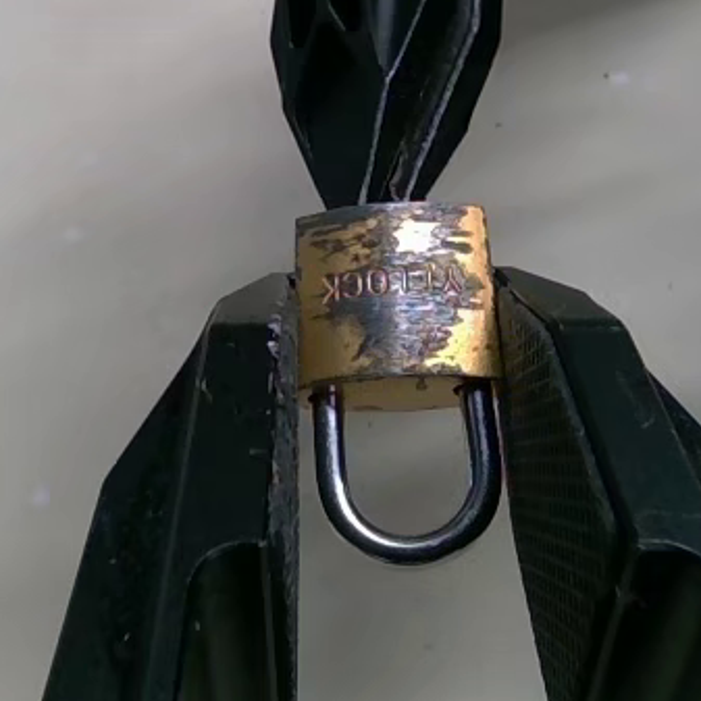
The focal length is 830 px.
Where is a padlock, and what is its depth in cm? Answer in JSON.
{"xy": [396, 294], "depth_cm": 9.1}
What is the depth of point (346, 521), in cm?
9.1
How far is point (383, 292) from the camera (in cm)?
9.1
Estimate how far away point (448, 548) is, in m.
0.088
